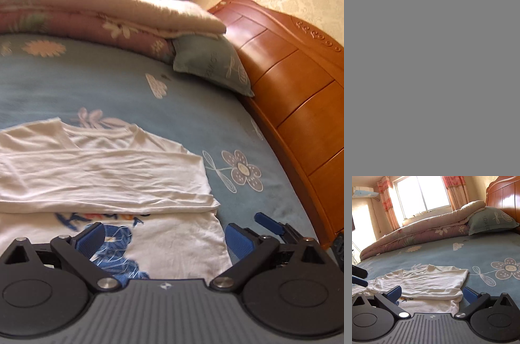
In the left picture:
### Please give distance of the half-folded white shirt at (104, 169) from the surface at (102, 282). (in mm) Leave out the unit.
268

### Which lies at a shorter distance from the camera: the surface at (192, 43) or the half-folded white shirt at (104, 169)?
half-folded white shirt at (104, 169)

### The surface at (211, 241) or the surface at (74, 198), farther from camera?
surface at (211, 241)

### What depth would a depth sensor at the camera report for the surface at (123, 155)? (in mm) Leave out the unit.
348

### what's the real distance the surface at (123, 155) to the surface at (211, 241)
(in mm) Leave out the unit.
223

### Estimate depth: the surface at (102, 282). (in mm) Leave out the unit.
58

